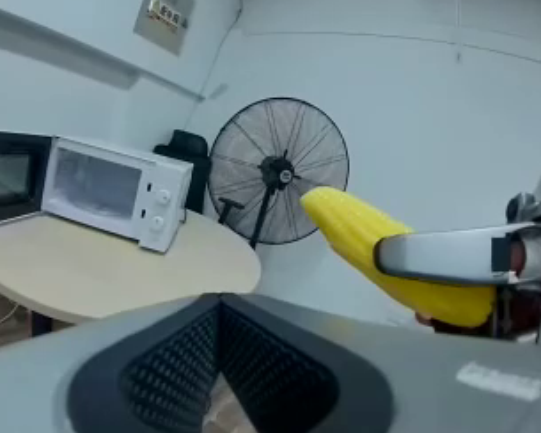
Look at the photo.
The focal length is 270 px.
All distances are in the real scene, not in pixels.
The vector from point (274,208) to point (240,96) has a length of 1.05 m.
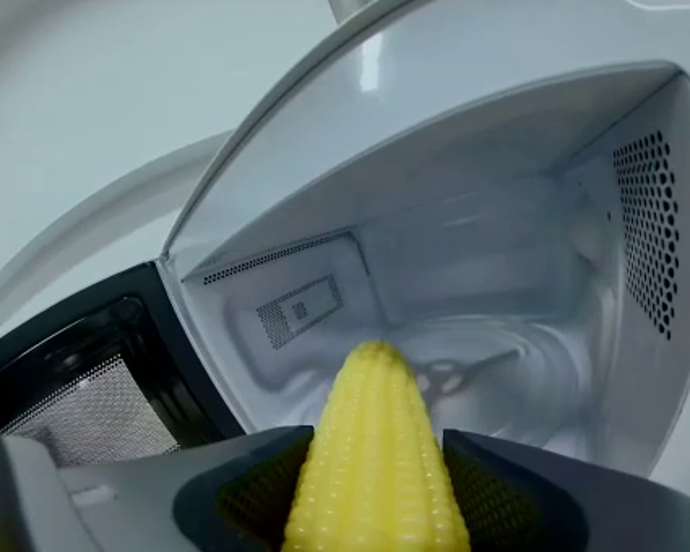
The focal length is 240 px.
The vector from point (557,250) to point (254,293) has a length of 0.35 m.
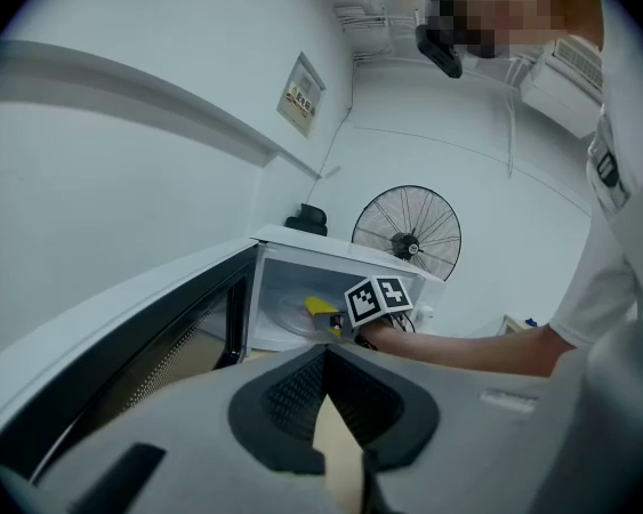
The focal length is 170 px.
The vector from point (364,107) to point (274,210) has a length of 1.52 m.
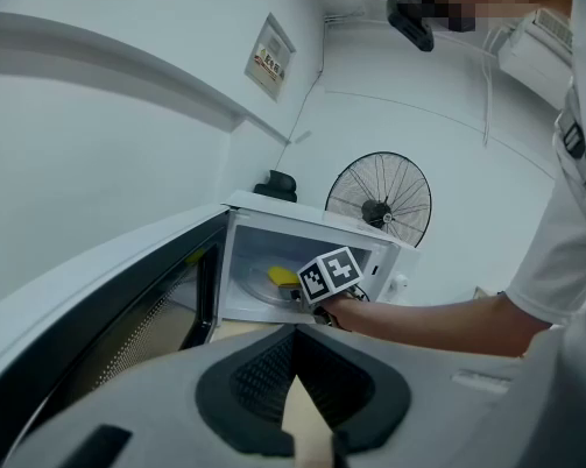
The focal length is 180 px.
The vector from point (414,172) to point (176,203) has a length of 1.51 m.
